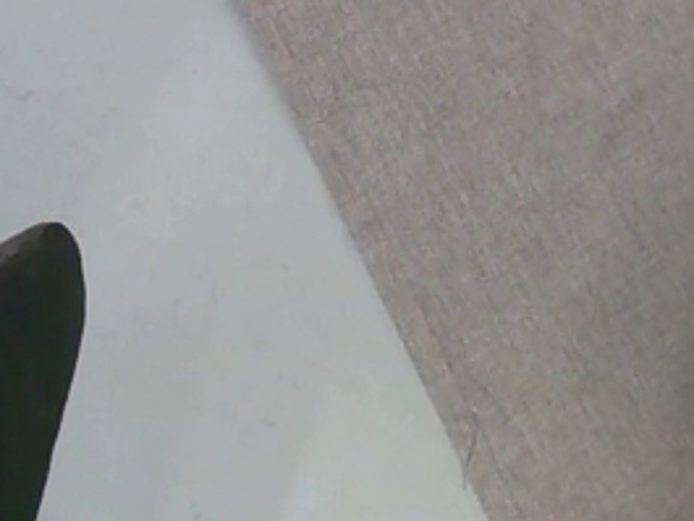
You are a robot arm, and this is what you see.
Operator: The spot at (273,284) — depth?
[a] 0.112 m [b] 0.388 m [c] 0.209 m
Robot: [b] 0.388 m
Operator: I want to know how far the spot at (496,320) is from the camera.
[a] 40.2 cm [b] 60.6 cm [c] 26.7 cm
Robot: [a] 40.2 cm
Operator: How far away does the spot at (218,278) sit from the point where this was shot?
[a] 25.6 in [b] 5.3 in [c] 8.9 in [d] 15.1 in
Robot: [d] 15.1 in
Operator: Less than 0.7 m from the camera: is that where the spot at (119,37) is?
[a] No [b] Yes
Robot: [b] Yes
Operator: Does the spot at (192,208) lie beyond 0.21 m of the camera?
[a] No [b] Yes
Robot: [b] Yes
